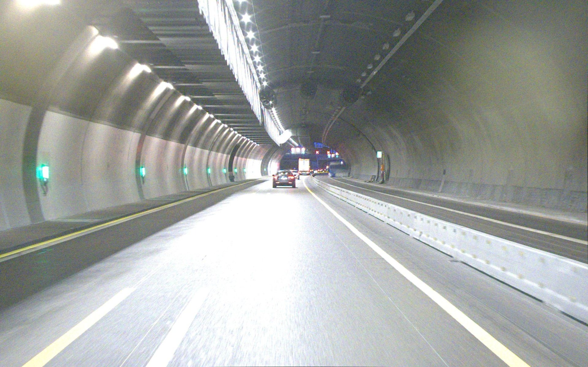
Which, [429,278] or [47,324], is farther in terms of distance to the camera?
[429,278]

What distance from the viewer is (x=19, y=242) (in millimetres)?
20716

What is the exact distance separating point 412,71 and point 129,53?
2810cm

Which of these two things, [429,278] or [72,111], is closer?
[429,278]

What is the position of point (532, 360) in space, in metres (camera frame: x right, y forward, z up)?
(1.95, 8.53, -1.46)

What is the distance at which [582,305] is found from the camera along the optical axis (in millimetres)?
10400

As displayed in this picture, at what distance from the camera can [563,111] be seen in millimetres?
38157

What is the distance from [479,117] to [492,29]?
54.7ft

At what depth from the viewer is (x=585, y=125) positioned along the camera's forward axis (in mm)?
35802

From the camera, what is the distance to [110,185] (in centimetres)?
3746

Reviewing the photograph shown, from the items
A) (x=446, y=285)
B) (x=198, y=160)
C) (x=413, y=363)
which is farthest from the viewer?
(x=198, y=160)

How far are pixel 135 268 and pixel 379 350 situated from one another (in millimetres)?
7950

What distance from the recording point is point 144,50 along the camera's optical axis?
103 feet

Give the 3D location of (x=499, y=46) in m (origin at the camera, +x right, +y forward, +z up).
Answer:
(7.69, 38.93, 4.90)

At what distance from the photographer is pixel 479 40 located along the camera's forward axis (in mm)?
40279

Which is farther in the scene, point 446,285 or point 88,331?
point 446,285

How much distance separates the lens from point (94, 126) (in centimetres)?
3391

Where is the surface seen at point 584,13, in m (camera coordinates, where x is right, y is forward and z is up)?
(8.05, 28.91, 4.56)

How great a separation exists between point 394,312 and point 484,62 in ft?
110

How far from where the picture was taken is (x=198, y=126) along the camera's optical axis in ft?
209

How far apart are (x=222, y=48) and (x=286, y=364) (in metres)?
23.8

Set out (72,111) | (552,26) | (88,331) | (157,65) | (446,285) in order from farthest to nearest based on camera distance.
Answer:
1. (157,65)
2. (552,26)
3. (72,111)
4. (446,285)
5. (88,331)

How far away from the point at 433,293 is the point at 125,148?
29.2 meters
